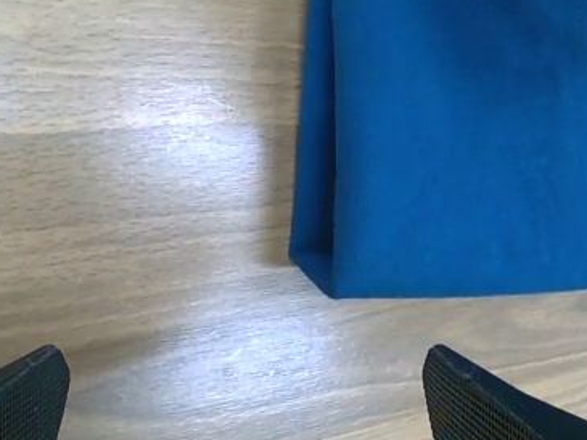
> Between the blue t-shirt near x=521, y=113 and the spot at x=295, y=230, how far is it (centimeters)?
8.9
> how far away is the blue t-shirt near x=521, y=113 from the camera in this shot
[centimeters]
22.3
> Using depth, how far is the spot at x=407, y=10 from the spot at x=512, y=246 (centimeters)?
8.6
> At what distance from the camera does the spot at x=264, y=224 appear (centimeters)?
20.6
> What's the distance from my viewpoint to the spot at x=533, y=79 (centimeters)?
22.3
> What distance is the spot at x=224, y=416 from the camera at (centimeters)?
20.3
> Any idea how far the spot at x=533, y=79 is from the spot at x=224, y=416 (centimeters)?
15.5
